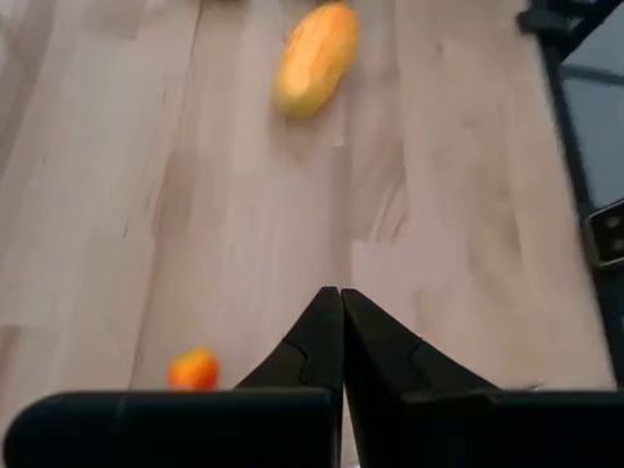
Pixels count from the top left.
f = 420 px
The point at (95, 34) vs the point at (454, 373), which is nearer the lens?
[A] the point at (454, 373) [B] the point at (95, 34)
[A]
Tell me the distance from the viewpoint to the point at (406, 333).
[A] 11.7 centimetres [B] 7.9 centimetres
[B]
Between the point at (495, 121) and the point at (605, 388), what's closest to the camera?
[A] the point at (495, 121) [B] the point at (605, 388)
[B]
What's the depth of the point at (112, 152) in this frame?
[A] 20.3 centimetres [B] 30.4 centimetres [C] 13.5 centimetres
[B]
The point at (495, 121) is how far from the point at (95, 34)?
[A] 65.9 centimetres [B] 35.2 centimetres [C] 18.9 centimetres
[B]
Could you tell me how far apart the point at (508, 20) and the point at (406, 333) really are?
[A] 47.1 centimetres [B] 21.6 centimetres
[A]
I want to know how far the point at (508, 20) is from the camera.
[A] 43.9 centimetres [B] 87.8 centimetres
[A]
